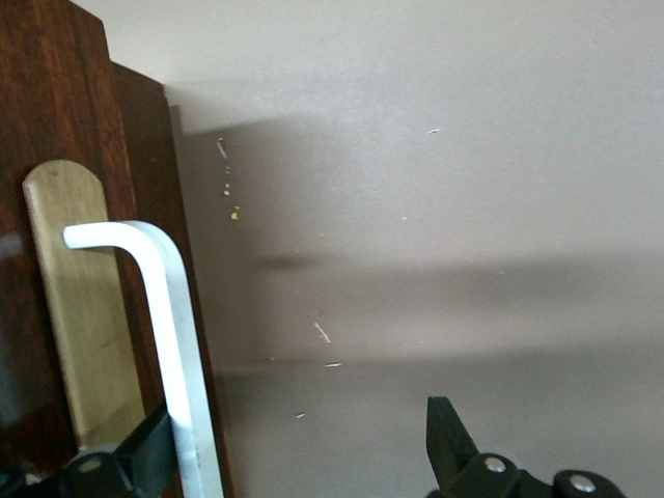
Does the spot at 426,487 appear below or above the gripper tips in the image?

below

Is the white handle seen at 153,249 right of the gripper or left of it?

left

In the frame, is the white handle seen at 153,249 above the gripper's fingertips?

yes

